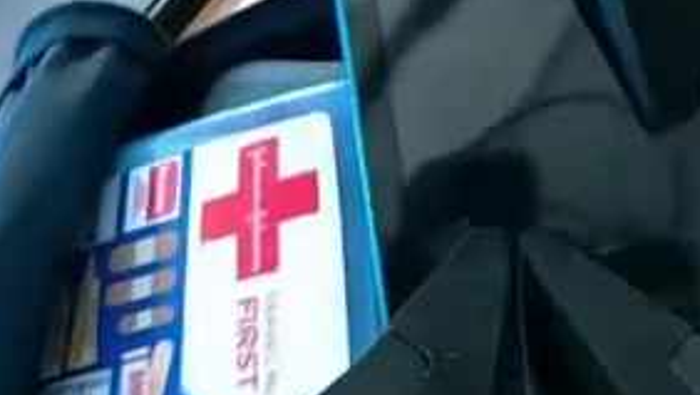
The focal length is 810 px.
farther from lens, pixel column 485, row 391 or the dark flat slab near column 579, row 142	The dark flat slab near column 579, row 142.
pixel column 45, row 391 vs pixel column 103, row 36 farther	Pixel column 103, row 36.
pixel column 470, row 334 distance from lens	73mm.
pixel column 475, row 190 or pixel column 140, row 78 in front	Pixel column 475, row 190.
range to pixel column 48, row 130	315mm.
